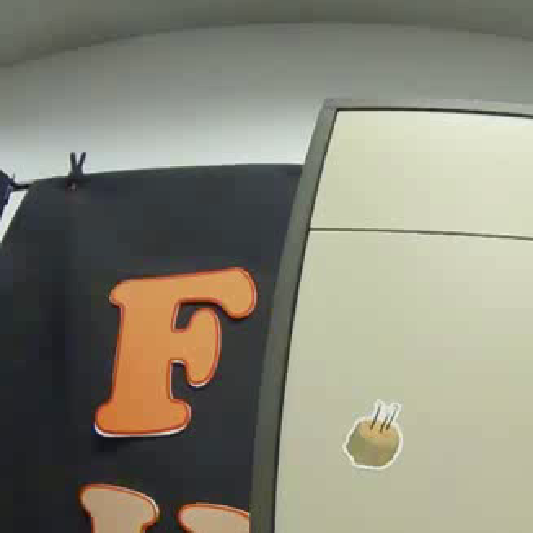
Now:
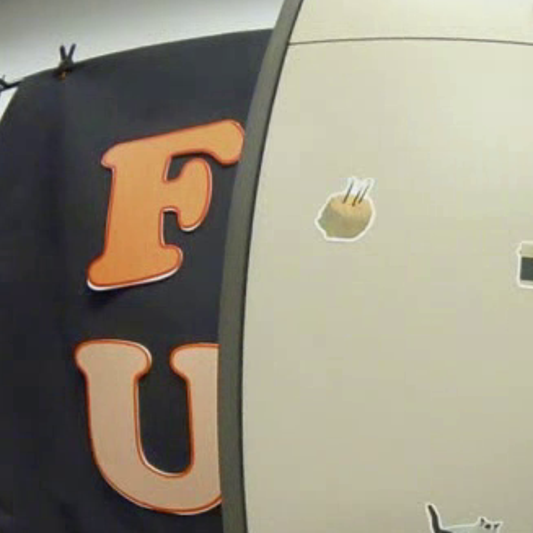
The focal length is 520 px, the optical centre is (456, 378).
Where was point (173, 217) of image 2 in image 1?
[181, 370]
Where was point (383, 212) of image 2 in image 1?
[410, 440]
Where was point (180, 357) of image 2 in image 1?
[188, 514]
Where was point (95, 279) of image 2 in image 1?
[102, 424]
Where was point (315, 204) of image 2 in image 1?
[342, 426]
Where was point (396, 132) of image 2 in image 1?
[422, 347]
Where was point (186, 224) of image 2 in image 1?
[194, 379]
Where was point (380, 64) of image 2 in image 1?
[404, 265]
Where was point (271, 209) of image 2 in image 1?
[297, 423]
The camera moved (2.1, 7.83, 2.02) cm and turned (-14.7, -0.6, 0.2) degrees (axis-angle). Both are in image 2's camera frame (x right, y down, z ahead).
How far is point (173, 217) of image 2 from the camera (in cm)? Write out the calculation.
Same point in image 1: (181, 370)
Lens distortion: too large to triangulate
Estimated depth ~ 73.6 cm
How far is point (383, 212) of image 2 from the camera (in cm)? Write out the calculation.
Same point in image 1: (410, 440)
Lens distortion: too large to triangulate
Estimated depth ~ 32.6 cm
